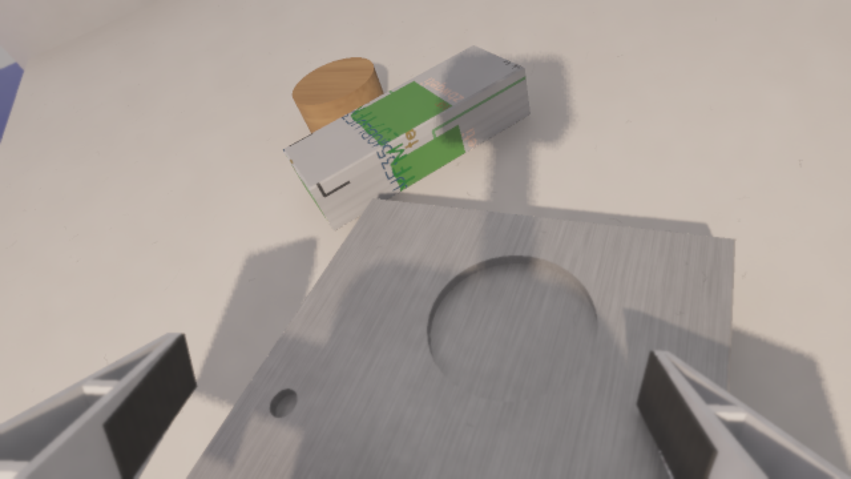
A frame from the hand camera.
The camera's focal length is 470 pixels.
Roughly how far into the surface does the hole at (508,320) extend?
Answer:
0.4 cm
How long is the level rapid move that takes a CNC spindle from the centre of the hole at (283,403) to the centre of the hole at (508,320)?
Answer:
6.8 cm
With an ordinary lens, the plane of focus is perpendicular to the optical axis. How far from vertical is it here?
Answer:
44°
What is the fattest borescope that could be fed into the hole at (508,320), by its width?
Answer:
4.8 cm
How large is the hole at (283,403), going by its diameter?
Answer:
0.9 cm
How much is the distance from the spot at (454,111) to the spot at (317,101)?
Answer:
8.0 cm
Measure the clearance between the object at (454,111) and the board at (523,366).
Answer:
1.0 cm
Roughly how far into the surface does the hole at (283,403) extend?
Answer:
0.4 cm
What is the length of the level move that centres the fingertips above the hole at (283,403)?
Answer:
4.6 cm
